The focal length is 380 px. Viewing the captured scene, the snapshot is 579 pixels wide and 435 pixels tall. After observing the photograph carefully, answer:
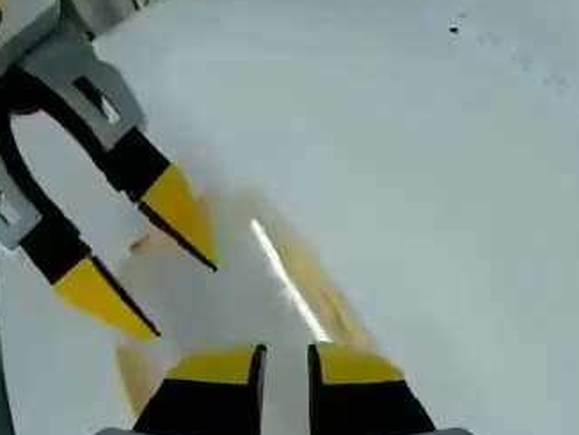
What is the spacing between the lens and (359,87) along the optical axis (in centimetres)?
32.8

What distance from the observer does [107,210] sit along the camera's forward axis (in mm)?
341

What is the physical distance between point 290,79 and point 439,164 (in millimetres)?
177

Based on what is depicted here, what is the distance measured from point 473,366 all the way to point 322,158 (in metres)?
0.193

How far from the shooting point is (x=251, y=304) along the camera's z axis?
0.839 feet

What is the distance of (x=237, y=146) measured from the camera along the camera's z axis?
33.3 centimetres

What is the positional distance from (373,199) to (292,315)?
0.330 feet

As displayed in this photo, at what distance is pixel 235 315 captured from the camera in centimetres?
25.4

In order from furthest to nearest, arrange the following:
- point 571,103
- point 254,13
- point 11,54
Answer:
point 254,13 → point 571,103 → point 11,54

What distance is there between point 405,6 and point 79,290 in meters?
0.432

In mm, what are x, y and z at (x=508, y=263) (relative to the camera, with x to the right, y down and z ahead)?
(144, 33, 217)

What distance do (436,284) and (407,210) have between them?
2.30 inches

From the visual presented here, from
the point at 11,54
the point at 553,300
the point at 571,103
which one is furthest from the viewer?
the point at 571,103

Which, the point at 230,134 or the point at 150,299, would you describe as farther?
the point at 230,134

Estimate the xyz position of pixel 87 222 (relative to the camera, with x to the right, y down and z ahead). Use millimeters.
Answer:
(-202, 9, 340)

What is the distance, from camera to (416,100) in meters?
0.303

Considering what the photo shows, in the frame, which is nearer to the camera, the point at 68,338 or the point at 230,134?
the point at 68,338

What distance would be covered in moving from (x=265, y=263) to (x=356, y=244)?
0.215ft

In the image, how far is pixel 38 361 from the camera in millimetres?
274

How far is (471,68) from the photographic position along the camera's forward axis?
1.000 ft

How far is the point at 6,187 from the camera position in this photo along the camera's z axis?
0.120 m

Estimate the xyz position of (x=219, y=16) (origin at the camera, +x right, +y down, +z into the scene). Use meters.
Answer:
(-0.100, -0.287, 0.479)
